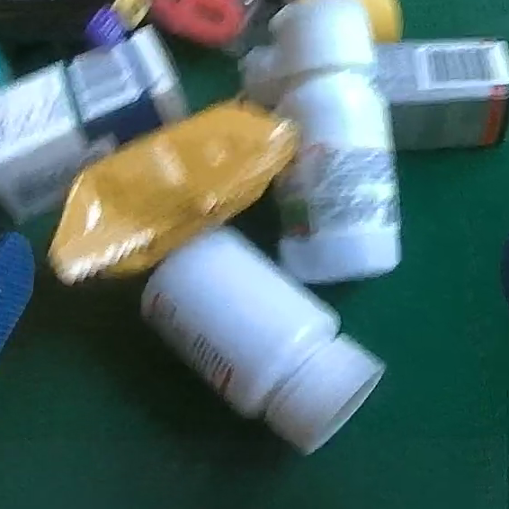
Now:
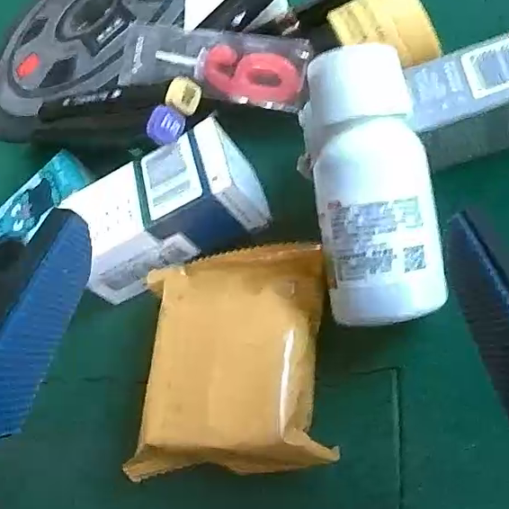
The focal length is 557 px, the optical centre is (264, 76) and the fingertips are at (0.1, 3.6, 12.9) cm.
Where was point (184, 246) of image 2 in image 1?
[108, 151]
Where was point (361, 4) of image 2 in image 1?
out of view
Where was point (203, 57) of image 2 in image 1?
out of view
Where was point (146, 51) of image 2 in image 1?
out of view
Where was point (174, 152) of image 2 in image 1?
[112, 55]
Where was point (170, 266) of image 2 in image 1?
[84, 174]
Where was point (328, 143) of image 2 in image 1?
[301, 86]
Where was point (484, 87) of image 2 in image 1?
[432, 81]
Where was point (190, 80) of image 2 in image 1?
out of view
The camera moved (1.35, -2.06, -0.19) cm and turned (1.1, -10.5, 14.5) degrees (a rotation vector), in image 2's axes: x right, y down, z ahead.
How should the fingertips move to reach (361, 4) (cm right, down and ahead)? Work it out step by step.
Same point in image 1: out of view, so can't triangulate
Estimated depth ≈ 20.5 cm
Right of the camera = (x − centre x) × depth / focal length = (361 − 264) × 20.5 / 557 = 3.6 cm
Down from the camera = (y − centre y) × depth / focal length = (4 − 76) × 20.5 / 557 = -2.6 cm
From the fingertips = (right, down, depth) − fingertips = (3.6, -2.6, 20.5) − (0.1, 3.6, 12.9) = (3.5, -6.2, 7.6) cm
Would closing now pinch that exact spot? no
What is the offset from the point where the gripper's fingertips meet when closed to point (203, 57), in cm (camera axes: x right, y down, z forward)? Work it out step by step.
Same point in image 1: out of view, so can't triangulate
Estimated depth ≈ 23.6 cm
Right of the camera = (x − centre x) × depth / focal length = (203 − 264) × 23.6 / 557 = -2.6 cm
Down from the camera = (y − centre y) × depth / focal length = (57 − 76) × 23.6 / 557 = -0.8 cm
From the fingertips = (right, down, depth) − fingertips = (-2.6, -0.8, 23.6) − (0.1, 3.6, 12.9) = (-2.7, -4.4, 10.7) cm
Would closing now pinch that exact spot? no
